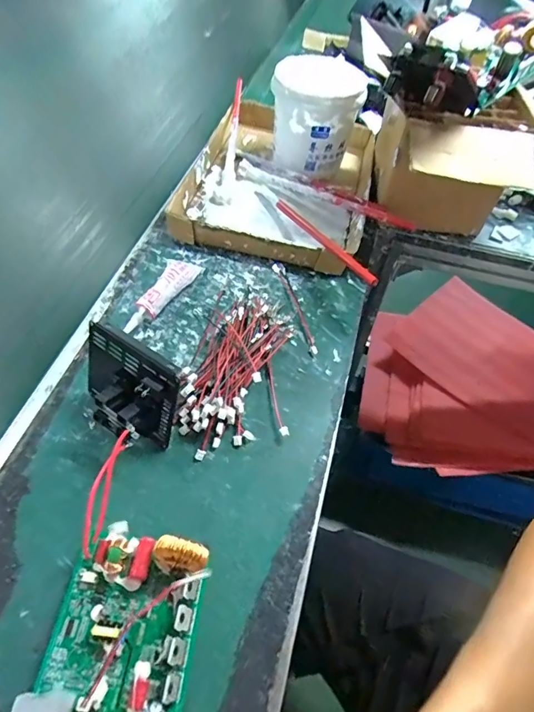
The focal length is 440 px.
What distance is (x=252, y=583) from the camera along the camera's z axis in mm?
339

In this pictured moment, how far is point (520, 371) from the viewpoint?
3.196ft

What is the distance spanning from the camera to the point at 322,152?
24.56 inches

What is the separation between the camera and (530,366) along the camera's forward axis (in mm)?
975

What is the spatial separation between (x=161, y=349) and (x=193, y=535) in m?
0.19

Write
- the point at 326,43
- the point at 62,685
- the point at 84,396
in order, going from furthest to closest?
the point at 326,43 > the point at 84,396 > the point at 62,685

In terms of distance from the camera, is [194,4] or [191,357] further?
[194,4]

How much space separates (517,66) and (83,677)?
2.442 feet

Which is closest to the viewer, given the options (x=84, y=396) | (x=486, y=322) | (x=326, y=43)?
(x=84, y=396)

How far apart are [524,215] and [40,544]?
689mm

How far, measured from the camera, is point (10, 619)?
31.4 centimetres

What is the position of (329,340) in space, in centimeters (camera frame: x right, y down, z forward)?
(6.8, -1.7, 47.7)

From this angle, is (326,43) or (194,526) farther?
(326,43)

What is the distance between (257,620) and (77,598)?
0.13 metres

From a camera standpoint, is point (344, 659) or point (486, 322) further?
point (486, 322)

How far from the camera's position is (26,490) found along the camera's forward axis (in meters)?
0.37

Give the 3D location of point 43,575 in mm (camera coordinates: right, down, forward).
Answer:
(-168, 165, 331)

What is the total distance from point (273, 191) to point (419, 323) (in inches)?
23.04

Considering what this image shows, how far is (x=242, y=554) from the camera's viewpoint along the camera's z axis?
0.35m

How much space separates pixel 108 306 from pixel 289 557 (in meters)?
0.32

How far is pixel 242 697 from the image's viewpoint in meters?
0.30

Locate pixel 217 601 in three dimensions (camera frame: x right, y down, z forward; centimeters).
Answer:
(-3.7, 18.3, 32.9)

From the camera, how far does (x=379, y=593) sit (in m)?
0.49
